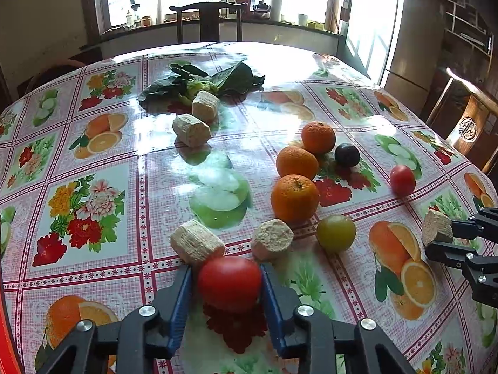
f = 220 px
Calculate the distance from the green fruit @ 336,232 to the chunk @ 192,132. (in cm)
15.0 centimeters
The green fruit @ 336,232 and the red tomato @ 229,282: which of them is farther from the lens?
the green fruit
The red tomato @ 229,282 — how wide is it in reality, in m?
0.033 meters
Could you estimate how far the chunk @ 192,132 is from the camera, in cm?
19.2 centimeters
